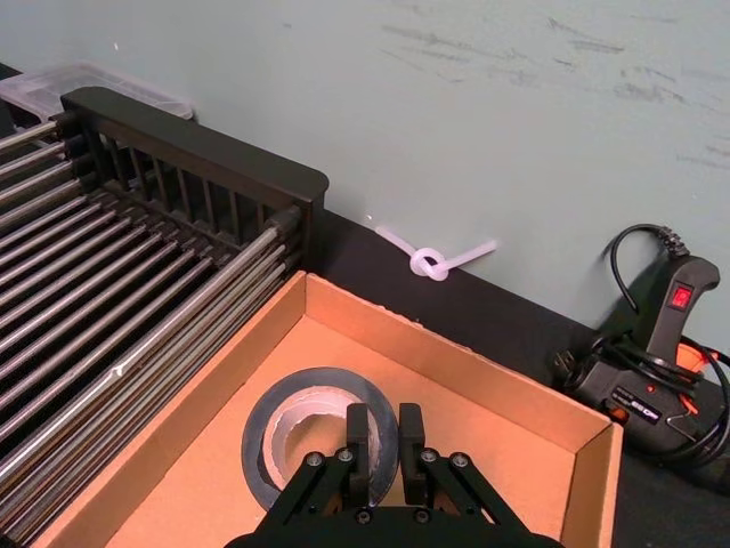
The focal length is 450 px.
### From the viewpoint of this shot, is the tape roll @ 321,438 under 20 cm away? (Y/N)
N.

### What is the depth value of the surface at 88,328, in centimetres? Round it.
28 cm.

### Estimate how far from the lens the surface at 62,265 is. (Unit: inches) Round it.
12 in.

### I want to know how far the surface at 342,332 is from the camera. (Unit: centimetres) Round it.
30 cm.

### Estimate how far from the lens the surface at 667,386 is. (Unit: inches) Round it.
9 in.

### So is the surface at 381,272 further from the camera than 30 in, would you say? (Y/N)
N.

